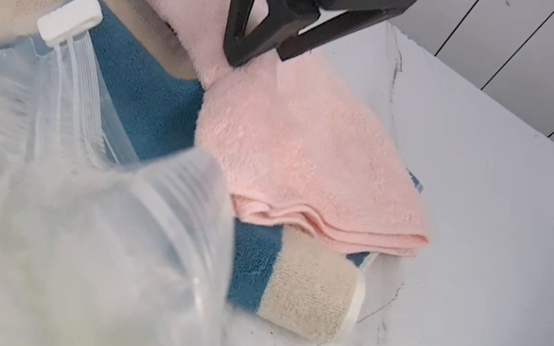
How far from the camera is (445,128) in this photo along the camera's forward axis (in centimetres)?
49.6

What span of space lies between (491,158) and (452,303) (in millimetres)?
167

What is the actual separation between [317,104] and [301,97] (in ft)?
0.04

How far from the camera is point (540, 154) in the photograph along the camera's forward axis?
0.54 m

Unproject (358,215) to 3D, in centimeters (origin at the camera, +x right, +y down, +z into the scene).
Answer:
(4.7, 2.7, 32.4)

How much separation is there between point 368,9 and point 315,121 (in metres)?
0.10

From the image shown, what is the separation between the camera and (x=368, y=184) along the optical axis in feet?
1.15

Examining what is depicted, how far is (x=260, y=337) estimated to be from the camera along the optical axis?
28.9 cm

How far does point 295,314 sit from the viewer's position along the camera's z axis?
0.28 meters

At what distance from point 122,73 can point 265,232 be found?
0.461 feet

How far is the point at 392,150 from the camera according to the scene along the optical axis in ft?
1.26

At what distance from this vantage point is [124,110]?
31.2 centimetres

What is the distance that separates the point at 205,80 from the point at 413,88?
0.863ft

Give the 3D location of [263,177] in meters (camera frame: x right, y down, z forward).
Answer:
(-0.009, 0.004, 0.291)

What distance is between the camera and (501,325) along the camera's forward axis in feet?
1.26

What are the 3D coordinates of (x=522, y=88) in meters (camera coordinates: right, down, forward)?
(0.232, -0.070, 0.587)

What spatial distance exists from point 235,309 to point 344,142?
13.7cm

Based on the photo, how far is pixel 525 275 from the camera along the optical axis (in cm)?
42.5
